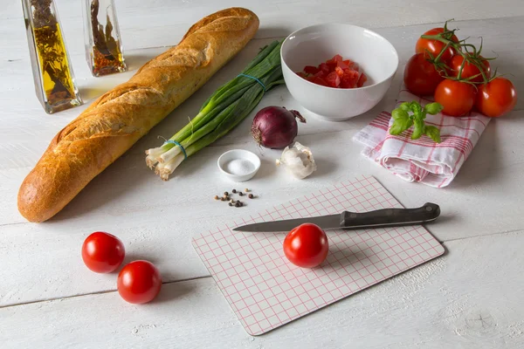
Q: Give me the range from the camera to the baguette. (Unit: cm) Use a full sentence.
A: The z-distance from the camera to the baguette is 110.6 centimetres.
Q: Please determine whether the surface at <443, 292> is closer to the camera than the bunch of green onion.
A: Yep.
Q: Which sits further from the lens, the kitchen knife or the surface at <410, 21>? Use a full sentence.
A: Depth comparison of the surface at <410, 21> and the kitchen knife: the farther is the surface at <410, 21>.
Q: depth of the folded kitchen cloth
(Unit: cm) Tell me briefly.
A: The depth of the folded kitchen cloth is 109.3 centimetres.
